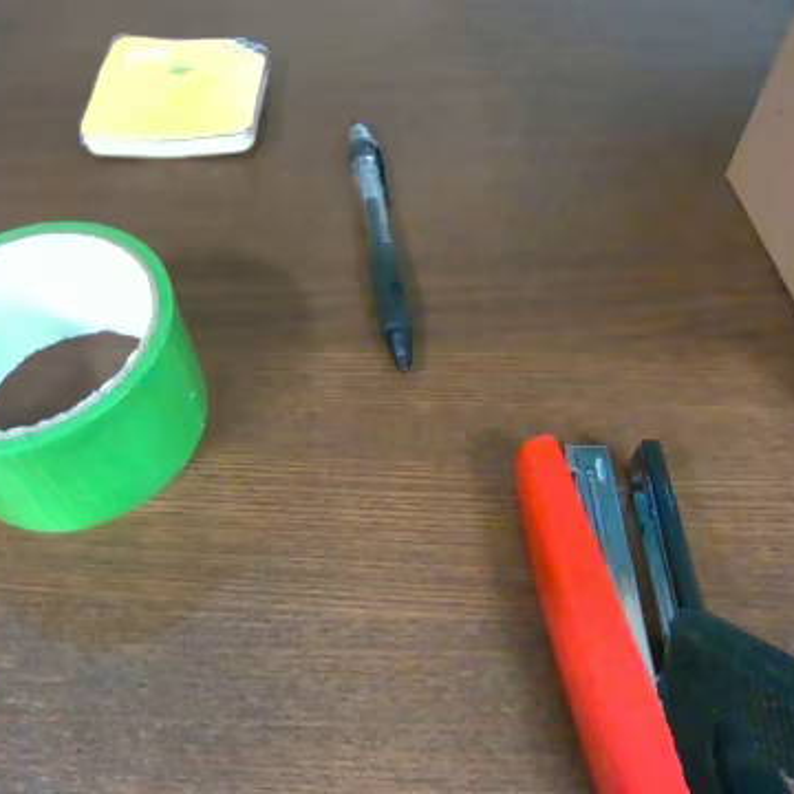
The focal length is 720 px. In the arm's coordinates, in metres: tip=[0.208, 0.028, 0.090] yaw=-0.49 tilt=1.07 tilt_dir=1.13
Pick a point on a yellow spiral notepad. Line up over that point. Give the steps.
Yellow spiral notepad: at (179, 87)
Spot straight below the gripper: (355, 771)
Error right in the picture ≈ -0.083 m
Error up in the picture ≈ 0.297 m
Picture right, in the arm's axes = (cos(yaw), sin(yaw)) = (cos(-0.49), sin(-0.49)) = (0.882, -0.471)
Picture up, in the arm's axes = (-sin(yaw), cos(yaw)) = (0.471, 0.882)
Move = error right × picture right + error up × picture up = -0.083 × (0.882, -0.471) + 0.297 × (0.471, 0.882) = (0.067, 0.301) m
Goal = tip + move = (0.208, 0.028) + (0.067, 0.301) = (0.275, 0.329) m
Length of the move = √(0.067² + 0.301²) = 0.308 m
Already lined up (within 0.02 m)? 0.308 ≥ 0.02, so no
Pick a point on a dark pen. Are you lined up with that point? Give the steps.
Dark pen: at (365, 155)
Spot straight below the gripper: (355, 771)
Error right in the picture ≈ 0.007 m
Error up in the picture ≈ 0.240 m
Picture right, in the arm's axes = (cos(yaw), sin(yaw)) = (cos(-0.49), sin(-0.49)) = (0.882, -0.471)
Picture up, in the arm's axes = (-sin(yaw), cos(yaw)) = (0.471, 0.882)
Move = error right × picture right + error up × picture up = 0.007 × (0.882, -0.471) + 0.240 × (0.471, 0.882) = (0.119, 0.208) m
Goal = tip + move = (0.208, 0.028) + (0.119, 0.208) = (0.327, 0.236) m
Length of the move = √(0.119² + 0.208²) = 0.240 m
Lined up (within 0.02 m)? 0.240 ≥ 0.02, so no
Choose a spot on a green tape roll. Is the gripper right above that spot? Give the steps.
Green tape roll: at (56, 283)
Spot straight below the gripper: (355, 771)
Error right in the picture ≈ -0.100 m
Error up in the picture ≈ 0.146 m
Picture right, in the arm's axes = (cos(yaw), sin(yaw)) = (cos(-0.49), sin(-0.49)) = (0.882, -0.471)
Picture up, in the arm's axes = (-sin(yaw), cos(yaw)) = (0.471, 0.882)
Move = error right × picture right + error up × picture up = -0.100 × (0.882, -0.471) + 0.146 × (0.471, 0.882) = (-0.019, 0.176) m
Goal = tip + move = (0.208, 0.028) + (-0.019, 0.176) = (0.189, 0.204) m
Length of the move = √((-0.019)² + 0.176²) = 0.177 m
Lined up (within 0.02 m)? 0.177 ≥ 0.02, so no
